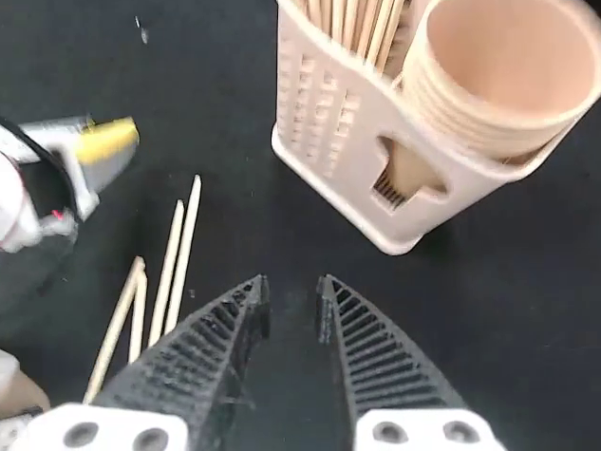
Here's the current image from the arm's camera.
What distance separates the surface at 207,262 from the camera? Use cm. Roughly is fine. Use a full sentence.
The surface at 207,262 sits 31 centimetres from the camera.
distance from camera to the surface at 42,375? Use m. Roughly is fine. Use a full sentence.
In camera coordinates, the surface at 42,375 has a depth of 0.28 metres.
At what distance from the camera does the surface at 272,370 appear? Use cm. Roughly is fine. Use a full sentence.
The camera sees the surface at 272,370 at a depth of 29 centimetres.
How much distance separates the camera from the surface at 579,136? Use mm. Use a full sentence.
In this image, the depth of the surface at 579,136 is roughly 351 millimetres.
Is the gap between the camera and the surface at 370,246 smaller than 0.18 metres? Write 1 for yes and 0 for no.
0
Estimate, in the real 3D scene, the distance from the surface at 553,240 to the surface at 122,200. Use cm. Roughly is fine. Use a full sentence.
Taking depth into account, the surface at 553,240 and the surface at 122,200 are 32 centimetres apart.
